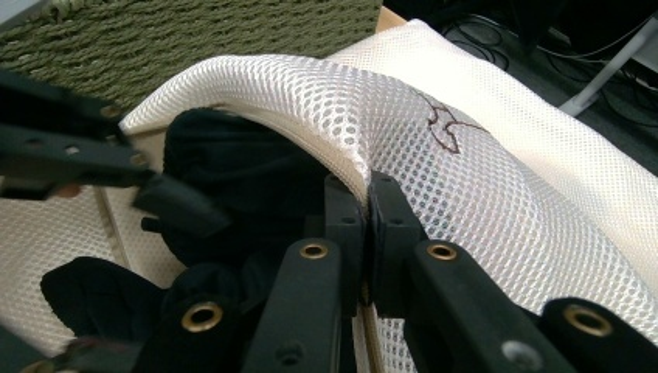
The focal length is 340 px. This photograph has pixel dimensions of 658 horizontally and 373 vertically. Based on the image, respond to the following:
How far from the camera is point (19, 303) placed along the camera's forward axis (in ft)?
0.647

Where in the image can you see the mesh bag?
(466,156)

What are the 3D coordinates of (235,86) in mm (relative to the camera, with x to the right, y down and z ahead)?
(-36, -39, 132)

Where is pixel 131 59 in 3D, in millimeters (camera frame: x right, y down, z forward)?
(-135, -87, 229)

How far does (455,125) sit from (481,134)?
1.7 centimetres

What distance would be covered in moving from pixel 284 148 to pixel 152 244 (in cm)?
14.1

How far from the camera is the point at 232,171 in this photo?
148 mm

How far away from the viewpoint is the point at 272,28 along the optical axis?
11.53 inches

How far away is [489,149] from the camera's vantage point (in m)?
0.172

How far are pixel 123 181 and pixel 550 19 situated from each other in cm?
170.4

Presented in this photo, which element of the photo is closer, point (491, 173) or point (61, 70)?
point (491, 173)

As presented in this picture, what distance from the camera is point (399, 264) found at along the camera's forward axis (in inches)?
3.16

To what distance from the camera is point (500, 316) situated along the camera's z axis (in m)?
0.055

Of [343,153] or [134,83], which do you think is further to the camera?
[134,83]

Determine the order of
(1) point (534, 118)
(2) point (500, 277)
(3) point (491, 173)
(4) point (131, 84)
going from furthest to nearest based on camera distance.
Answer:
(1) point (534, 118), (4) point (131, 84), (3) point (491, 173), (2) point (500, 277)

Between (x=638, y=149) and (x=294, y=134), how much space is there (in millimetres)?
1718

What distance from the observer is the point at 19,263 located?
20.6 cm

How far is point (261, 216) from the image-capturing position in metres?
0.155
